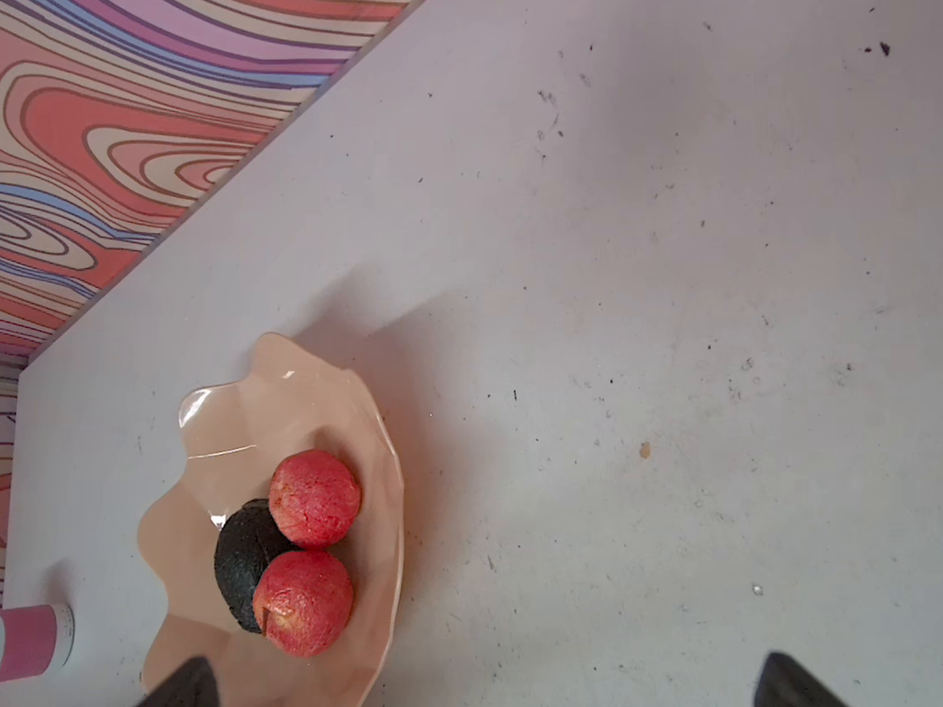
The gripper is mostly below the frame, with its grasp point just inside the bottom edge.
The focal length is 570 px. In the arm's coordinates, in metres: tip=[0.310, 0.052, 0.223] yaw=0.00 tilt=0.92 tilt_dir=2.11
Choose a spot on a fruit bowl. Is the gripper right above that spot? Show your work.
Fruit bowl: pixel (298, 404)
Where the gripper would land: (729, 592)
Offset right in the picture ≈ -0.273 m
Offset up in the picture ≈ 0.112 m
Picture right, in the arm's axes = (cos(yaw), sin(yaw)) = (cos(0.00), sin(0.00)) = (1.000, 0.000)
Picture up, in the arm's axes = (-sin(yaw), cos(yaw)) = (0.000, 1.000)
Move = offset right × picture right + offset up × picture up = -0.273 × (1.000, 0.000) + 0.112 × (0.000, 1.000) = (-0.273, 0.112) m
New position = tip + move = (0.310, 0.052) + (-0.273, 0.112) = (0.037, 0.164) m
Distance to move = √((-0.273)² + 0.112²) = 0.295 m
Lined up (within 0.02 m)? 0.295 ≥ 0.02, so no
